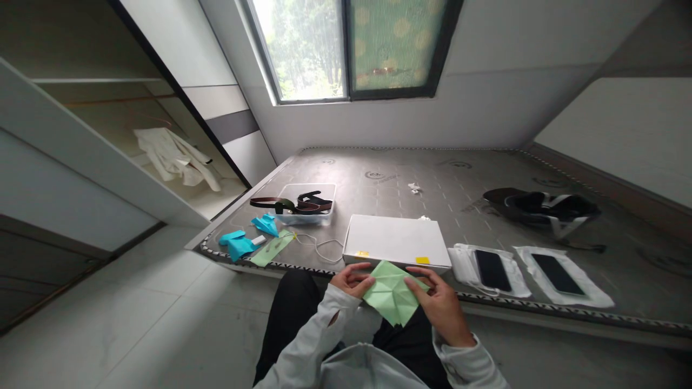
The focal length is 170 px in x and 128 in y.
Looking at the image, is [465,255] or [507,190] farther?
[507,190]

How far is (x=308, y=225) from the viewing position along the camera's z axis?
2.776 ft

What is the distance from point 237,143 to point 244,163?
0.237 meters

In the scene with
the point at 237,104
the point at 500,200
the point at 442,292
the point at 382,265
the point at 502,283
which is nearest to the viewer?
the point at 442,292

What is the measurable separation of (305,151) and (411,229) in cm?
149.1

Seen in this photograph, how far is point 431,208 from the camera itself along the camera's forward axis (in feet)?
2.947

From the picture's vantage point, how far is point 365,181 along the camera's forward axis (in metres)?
1.176

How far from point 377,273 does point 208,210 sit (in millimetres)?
1642

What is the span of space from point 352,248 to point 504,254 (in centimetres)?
59.2

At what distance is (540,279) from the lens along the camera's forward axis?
0.570 m

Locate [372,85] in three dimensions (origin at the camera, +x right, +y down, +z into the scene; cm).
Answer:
(25.0, -110.4, 134.6)

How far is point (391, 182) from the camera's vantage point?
113.3 cm

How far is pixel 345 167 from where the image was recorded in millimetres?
1370

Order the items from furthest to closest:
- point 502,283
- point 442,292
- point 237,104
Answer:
1. point 237,104
2. point 502,283
3. point 442,292

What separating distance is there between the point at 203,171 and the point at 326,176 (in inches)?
39.41

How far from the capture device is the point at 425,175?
3.821 ft

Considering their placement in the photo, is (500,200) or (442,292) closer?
(442,292)

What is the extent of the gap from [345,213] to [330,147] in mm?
1146

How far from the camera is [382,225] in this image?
661 mm

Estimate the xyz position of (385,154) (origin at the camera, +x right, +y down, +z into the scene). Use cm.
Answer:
(40.1, -41.8, 151.3)

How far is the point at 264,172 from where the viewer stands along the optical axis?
1.815 m

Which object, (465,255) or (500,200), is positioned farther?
(500,200)

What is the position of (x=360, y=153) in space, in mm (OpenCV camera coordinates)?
(183, -447, 1577)
